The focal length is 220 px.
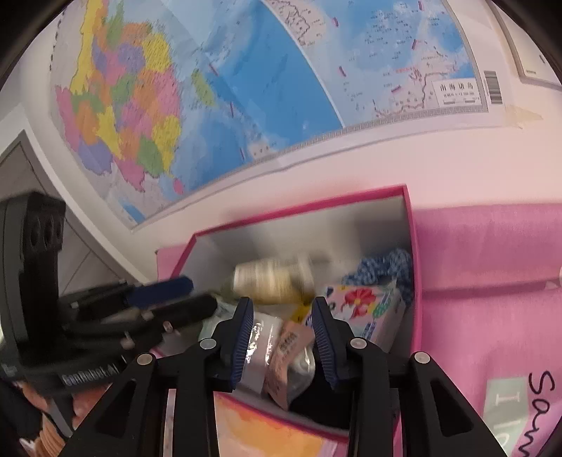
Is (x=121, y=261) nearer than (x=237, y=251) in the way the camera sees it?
No

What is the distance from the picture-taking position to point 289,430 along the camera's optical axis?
113mm

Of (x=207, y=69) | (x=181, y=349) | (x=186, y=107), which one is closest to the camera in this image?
(x=207, y=69)

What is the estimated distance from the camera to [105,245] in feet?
3.426

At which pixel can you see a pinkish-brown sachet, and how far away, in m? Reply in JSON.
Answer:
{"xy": [286, 355], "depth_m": 0.147}

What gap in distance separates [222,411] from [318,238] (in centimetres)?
19.5

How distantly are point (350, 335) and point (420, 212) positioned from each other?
0.513 feet

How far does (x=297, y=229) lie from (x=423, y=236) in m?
0.130

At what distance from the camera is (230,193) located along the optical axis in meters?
0.282

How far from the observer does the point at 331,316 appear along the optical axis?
0.325 ft

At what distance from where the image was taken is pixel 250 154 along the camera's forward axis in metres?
0.217

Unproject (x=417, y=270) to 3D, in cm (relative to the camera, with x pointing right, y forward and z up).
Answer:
(7.5, 10.4, -1.3)

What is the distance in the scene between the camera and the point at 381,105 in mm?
129

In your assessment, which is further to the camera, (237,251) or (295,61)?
(237,251)

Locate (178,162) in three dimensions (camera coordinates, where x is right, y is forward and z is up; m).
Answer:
(-0.150, 0.269, 0.122)

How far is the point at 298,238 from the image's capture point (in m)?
0.236

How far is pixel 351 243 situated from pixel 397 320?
10.3cm

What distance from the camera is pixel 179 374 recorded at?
0.184 ft
